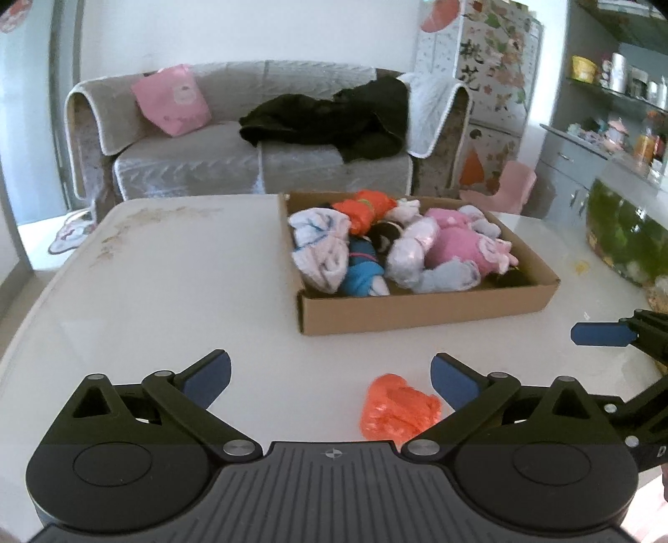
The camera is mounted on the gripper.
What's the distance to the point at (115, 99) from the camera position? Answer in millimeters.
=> 842
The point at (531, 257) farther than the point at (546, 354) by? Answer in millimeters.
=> 78
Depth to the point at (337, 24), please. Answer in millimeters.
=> 1251
